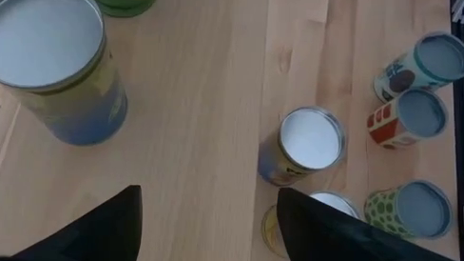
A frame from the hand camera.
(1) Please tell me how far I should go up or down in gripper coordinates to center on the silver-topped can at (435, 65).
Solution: up: 0.027 m
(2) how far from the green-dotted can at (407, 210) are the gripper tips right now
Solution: 0.329 m
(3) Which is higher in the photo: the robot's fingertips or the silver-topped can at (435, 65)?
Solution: the silver-topped can at (435, 65)
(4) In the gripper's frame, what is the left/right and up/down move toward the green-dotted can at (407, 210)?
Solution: right: 0.231 m / down: 0.122 m
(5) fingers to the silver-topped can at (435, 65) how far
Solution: 0.395 m
